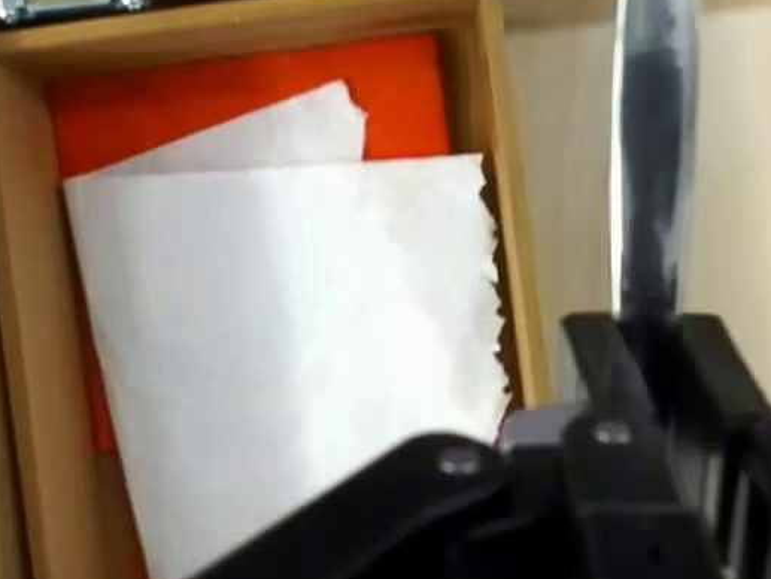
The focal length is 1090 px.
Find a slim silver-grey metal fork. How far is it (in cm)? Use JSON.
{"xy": [658, 100], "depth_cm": 16.0}
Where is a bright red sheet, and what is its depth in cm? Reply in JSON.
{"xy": [385, 93], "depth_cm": 35.9}
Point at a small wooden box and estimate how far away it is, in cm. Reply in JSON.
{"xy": [236, 14], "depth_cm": 31.8}
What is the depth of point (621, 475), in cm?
12.0
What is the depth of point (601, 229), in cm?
38.0
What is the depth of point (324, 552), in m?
0.104
